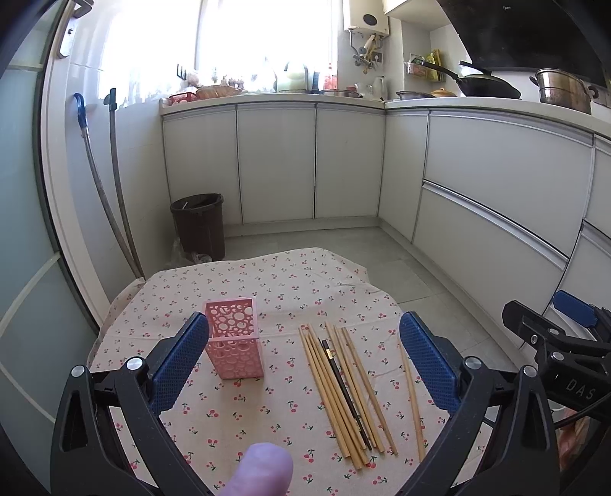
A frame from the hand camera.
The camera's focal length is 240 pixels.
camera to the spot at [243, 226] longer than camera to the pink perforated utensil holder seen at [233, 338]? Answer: yep
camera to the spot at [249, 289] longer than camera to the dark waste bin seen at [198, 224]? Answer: nope
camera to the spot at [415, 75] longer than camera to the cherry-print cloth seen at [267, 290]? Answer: yep
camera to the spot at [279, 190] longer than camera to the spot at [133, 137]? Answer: yep
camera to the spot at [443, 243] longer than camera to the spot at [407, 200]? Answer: nope
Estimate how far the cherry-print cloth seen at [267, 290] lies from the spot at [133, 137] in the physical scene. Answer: The distance is about 83.9 centimeters.
